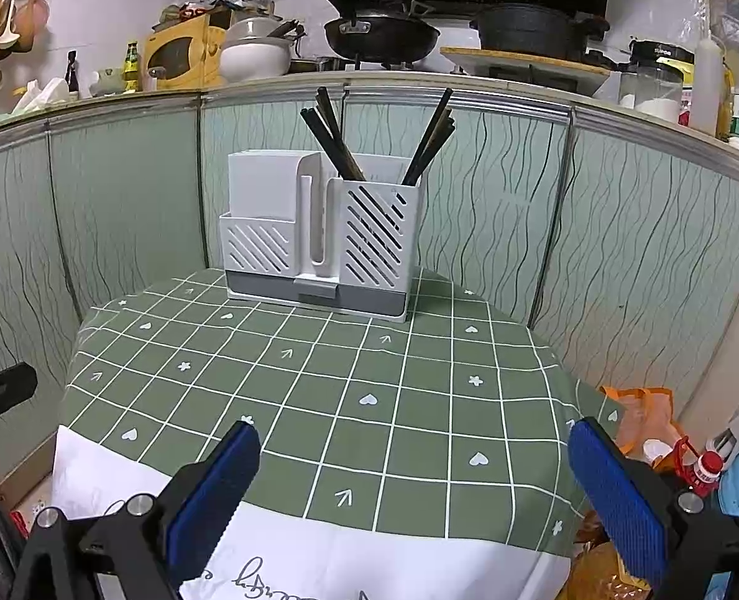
**Question:** From the surface at (306,422), how far is the surface at (312,124), in m? No need to be exact.
**Answer:** 0.27 metres

**Question:** I need to know which of the surface at (306,422) and the surface at (284,258) is farther from the camera.
**Answer:** the surface at (284,258)

**Question:** How far does the camera sit from the surface at (312,124), in m? No need to be exact.
**Answer:** 0.34 metres

**Question:** Need depth of the surface at (489,160) from the camera. I need it in m. No need to be exact.
**Answer:** 0.65 metres

**Question:** Checking: how far is the surface at (522,505) from the surface at (106,471), in m? No need to be exact.
**Answer:** 0.32 metres

**Question:** What's the z-distance of the surface at (107,399) from the camera, in m? No need to be exact.
**Answer:** 0.30 metres

